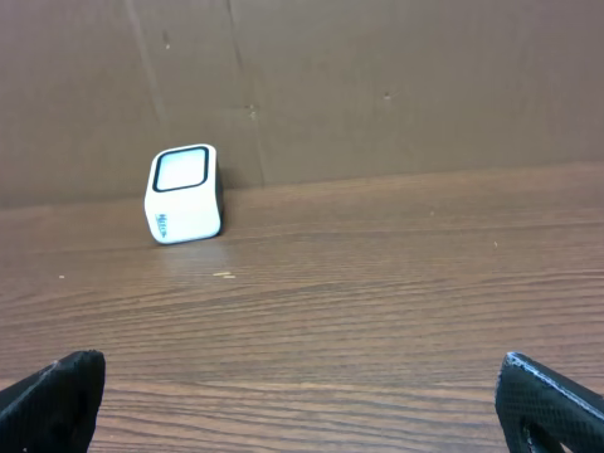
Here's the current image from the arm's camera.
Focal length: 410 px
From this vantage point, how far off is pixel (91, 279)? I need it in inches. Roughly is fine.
19 inches.
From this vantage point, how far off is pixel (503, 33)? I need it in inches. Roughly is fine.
20 inches.
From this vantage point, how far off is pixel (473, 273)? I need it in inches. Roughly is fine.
15 inches.
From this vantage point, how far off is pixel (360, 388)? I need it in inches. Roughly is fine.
12 inches.
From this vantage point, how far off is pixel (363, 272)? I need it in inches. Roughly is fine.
16 inches.
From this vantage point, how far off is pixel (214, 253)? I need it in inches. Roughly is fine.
19 inches.
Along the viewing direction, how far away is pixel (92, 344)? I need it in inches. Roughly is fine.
About 15 inches from the camera.
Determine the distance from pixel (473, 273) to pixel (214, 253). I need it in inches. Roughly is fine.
Roughly 11 inches in a straight line.
